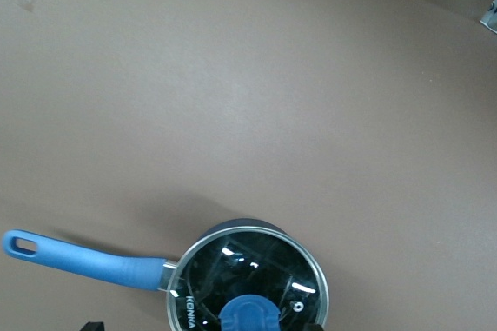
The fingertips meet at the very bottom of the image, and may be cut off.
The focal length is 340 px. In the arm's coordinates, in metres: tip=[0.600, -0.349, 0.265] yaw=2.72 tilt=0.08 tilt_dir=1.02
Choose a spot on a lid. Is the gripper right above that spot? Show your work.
Lid: at (247, 273)
Going straight down, the gripper lands at: (218, 232)
Offset right in the picture ~ 0.029 m
Offset up in the picture ~ -0.045 m
Picture right, in the arm's axes = (cos(yaw), sin(yaw)) = (cos(2.72), sin(2.72)) = (-0.912, 0.409)
Picture up, in the arm's axes = (-sin(yaw), cos(yaw)) = (-0.409, -0.912)
Move = offset right * picture right + offset up * picture up = 0.029 * (-0.912, 0.409) + (-0.045) * (-0.409, -0.912) = (-0.008, 0.053) m
Target = tip + move = (0.600, -0.349) + (-0.008, 0.053) = (0.592, -0.296) m
Distance to move = sqrt((-0.008)**2 + 0.053**2) = 0.054 m
Lined up (within 0.02 m)? 0.054 >= 0.02, so no
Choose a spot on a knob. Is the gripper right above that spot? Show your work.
Knob: at (248, 326)
Going straight down, the gripper lands at: (218, 232)
Offset right in the picture ~ 0.028 m
Offset up in the picture ~ -0.083 m
Picture right, in the arm's axes = (cos(yaw), sin(yaw)) = (cos(2.72), sin(2.72)) = (-0.912, 0.409)
Picture up, in the arm's axes = (-sin(yaw), cos(yaw)) = (-0.409, -0.912)
Move = offset right * picture right + offset up * picture up = 0.028 * (-0.912, 0.409) + (-0.083) * (-0.409, -0.912) = (0.008, 0.087) m
Target = tip + move = (0.600, -0.349) + (0.008, 0.087) = (0.608, -0.262) m
Distance to move = sqrt(0.008**2 + 0.087**2) = 0.087 m
Lined up (within 0.02 m)? 0.087 >= 0.02, so no
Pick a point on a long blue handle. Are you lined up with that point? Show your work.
Long blue handle: at (85, 261)
Going straight down, the gripper lands at: (218, 232)
Offset right in the picture ~ -0.138 m
Offset up in the picture ~ -0.026 m
Picture right, in the arm's axes = (cos(yaw), sin(yaw)) = (cos(2.72), sin(2.72)) = (-0.912, 0.409)
Picture up, in the arm's axes = (-sin(yaw), cos(yaw)) = (-0.409, -0.912)
Move = offset right * picture right + offset up * picture up = -0.138 * (-0.912, 0.409) + (-0.026) * (-0.409, -0.912) = (0.136, -0.033) m
Target = tip + move = (0.600, -0.349) + (0.136, -0.033) = (0.736, -0.382) m
Distance to move = sqrt(0.136**2 + (-0.033)**2) = 0.140 m
Lined up (within 0.02 m)? 0.140 >= 0.02, so no
